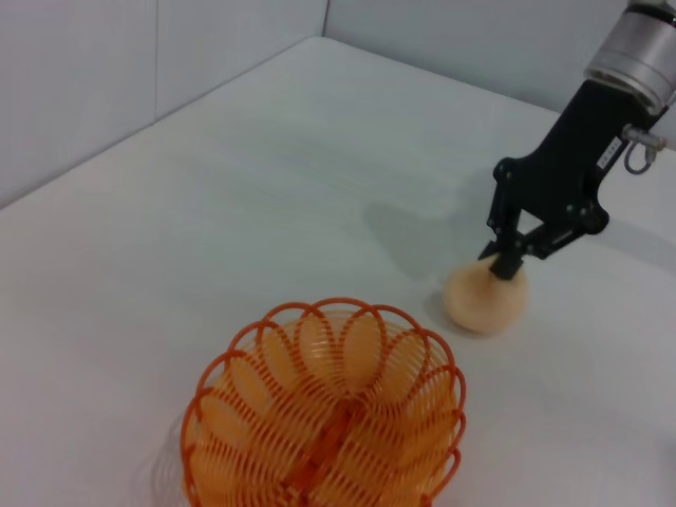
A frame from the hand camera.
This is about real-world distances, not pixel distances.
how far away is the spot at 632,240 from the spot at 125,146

0.490 m

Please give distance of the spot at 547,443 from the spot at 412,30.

0.638 m

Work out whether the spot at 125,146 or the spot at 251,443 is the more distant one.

the spot at 125,146

